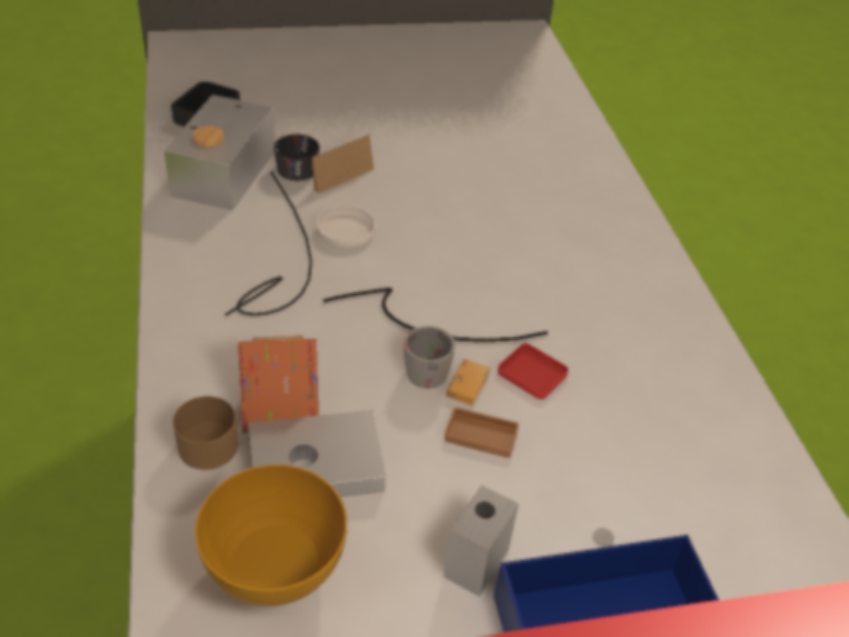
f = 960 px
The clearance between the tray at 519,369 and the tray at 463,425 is 5.3 centimeters.
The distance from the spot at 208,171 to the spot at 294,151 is 16.9 centimeters.
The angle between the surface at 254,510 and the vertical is 31°.
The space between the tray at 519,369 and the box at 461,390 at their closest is 1.0 centimeters.
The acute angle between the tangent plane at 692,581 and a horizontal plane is 90°.
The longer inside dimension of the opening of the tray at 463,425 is 7.0 centimeters.
